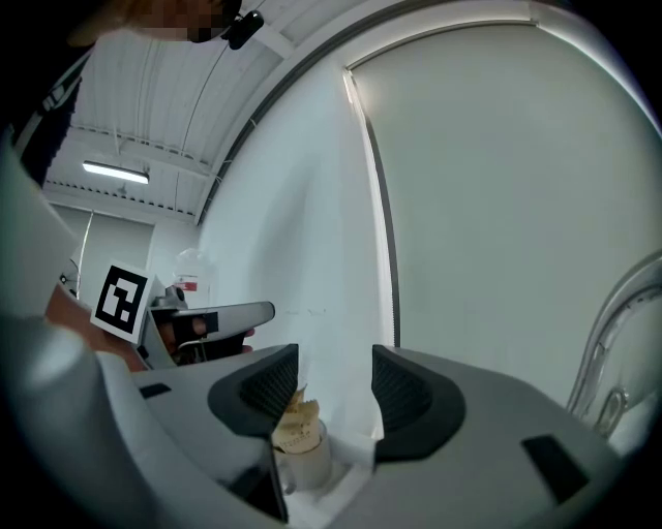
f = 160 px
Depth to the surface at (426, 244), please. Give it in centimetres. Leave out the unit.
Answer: 35.4
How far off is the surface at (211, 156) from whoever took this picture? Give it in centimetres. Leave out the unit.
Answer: 164.3
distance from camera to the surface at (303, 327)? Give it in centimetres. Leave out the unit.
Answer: 29.0
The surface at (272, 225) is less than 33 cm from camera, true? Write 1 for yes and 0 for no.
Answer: 0
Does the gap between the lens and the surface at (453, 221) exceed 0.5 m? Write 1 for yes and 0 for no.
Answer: 0
